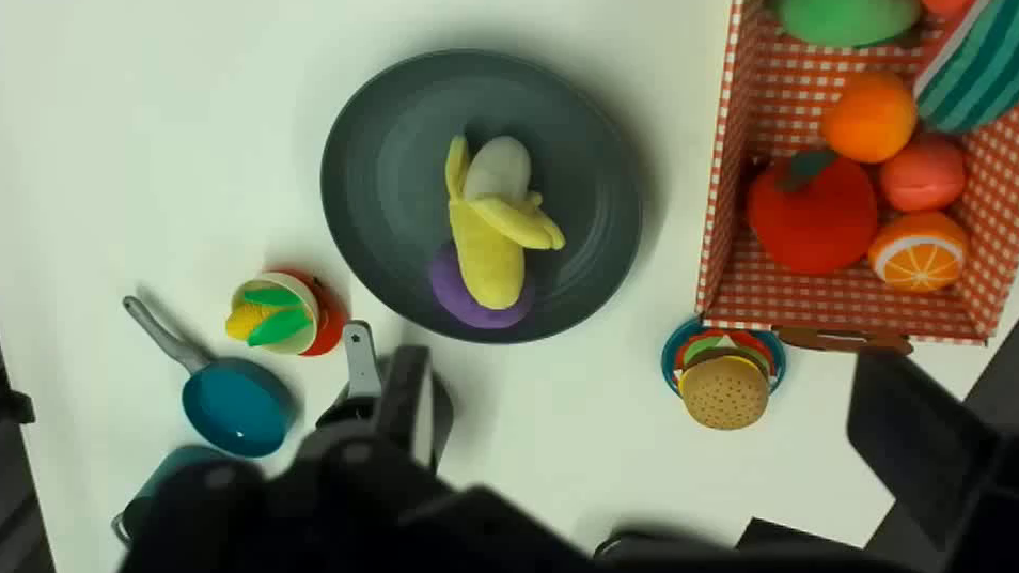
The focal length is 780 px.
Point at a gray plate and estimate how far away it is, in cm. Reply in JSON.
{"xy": [388, 125], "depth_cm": 61.5}
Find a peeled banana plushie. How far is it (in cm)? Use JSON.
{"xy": [489, 243], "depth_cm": 56.1}
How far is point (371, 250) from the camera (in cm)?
67.0
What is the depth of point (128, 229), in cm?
74.0
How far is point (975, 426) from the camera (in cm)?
12.6
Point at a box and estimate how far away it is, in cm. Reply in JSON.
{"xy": [729, 113], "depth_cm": 46.5}
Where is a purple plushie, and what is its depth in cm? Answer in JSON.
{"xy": [461, 302], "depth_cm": 61.2}
